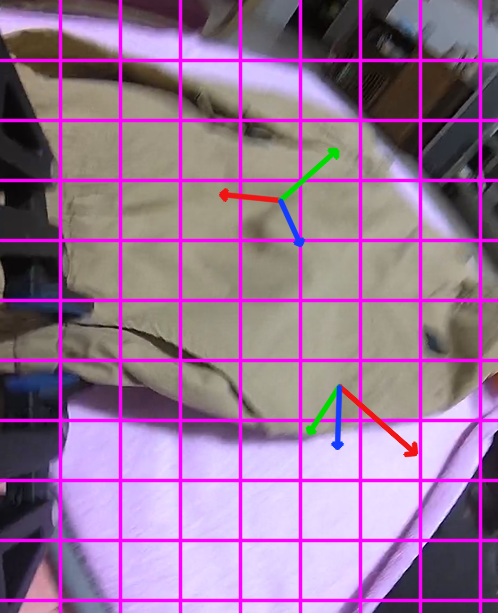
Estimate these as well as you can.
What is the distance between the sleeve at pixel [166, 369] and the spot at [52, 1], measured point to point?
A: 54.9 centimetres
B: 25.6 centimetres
A
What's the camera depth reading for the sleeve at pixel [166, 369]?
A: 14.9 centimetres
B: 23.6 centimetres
A
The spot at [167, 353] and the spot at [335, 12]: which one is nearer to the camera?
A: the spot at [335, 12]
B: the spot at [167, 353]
B
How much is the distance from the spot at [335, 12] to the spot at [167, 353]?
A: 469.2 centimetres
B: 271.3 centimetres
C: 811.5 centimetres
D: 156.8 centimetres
A
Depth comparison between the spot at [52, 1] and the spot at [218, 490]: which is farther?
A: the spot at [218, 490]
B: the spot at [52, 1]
B
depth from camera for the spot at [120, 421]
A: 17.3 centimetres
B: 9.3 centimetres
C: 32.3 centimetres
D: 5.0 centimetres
A
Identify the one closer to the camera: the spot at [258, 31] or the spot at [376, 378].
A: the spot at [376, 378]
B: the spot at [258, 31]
A
